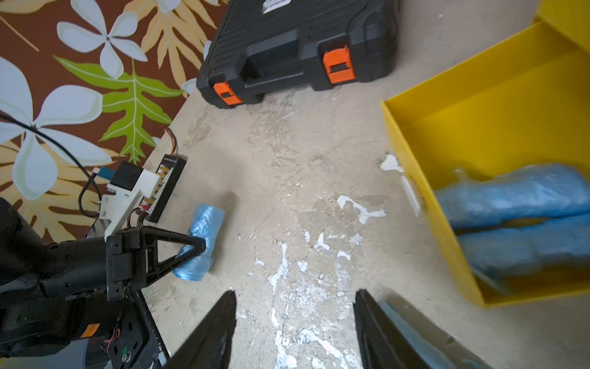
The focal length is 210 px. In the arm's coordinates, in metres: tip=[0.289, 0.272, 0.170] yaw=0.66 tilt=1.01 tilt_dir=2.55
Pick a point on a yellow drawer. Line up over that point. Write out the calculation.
Yellow drawer: pixel (498, 116)
Spot straight below the gripper: (360, 299)
Gap right in the picture ≈ 0.167 m
Gap up in the picture ≈ 0.161 m
Picture right, in the arm's axes = (cos(yaw), sin(yaw)) = (cos(0.66), sin(0.66)) = (0.790, 0.613)
Picture up, in the arm's axes = (-sin(yaw), cos(yaw)) = (-0.613, 0.790)
Move = gap right * picture right + gap up * picture up = 0.167 * (0.790, 0.613) + 0.161 * (-0.613, 0.790) = (0.033, 0.230) m
Target = tip + move = (0.289, 0.272) + (0.033, 0.230) = (0.322, 0.502) m
Length of the move = sqrt(0.033^2 + 0.230^2) = 0.232 m
Lined up before moving (within 0.02 m)? 0.232 >= 0.02, so no
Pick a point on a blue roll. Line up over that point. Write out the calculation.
Blue roll: pixel (509, 200)
Spot straight below the gripper: (360, 299)
Gap right in the picture ≈ 0.135 m
Gap up in the picture ≈ 0.068 m
Picture right, in the arm's axes = (cos(yaw), sin(yaw)) = (cos(0.66), sin(0.66)) = (0.790, 0.613)
Picture up, in the arm's axes = (-sin(yaw), cos(yaw)) = (-0.613, 0.790)
Move = gap right * picture right + gap up * picture up = 0.135 * (0.790, 0.613) + 0.068 * (-0.613, 0.790) = (0.065, 0.136) m
Target = tip + move = (0.289, 0.272) + (0.065, 0.136) = (0.354, 0.408) m
Length of the move = sqrt(0.065^2 + 0.136^2) = 0.151 m
Lined up before moving (within 0.02 m)? 0.151 >= 0.02, so no
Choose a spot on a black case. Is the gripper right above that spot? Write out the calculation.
Black case: pixel (267, 50)
Spot straight below the gripper: (360, 299)
Gap right in the picture ≈ -0.091 m
Gap up in the picture ≈ 0.347 m
Picture right, in the arm's axes = (cos(yaw), sin(yaw)) = (cos(0.66), sin(0.66)) = (0.790, 0.613)
Picture up, in the arm's axes = (-sin(yaw), cos(yaw)) = (-0.613, 0.790)
Move = gap right * picture right + gap up * picture up = -0.091 * (0.790, 0.613) + 0.347 * (-0.613, 0.790) = (-0.285, 0.218) m
Target = tip + move = (0.289, 0.272) + (-0.285, 0.218) = (0.004, 0.490) m
Length of the move = sqrt((-0.285)^2 + 0.218^2) = 0.359 m
Lined up (within 0.02 m)? 0.359 >= 0.02, so no
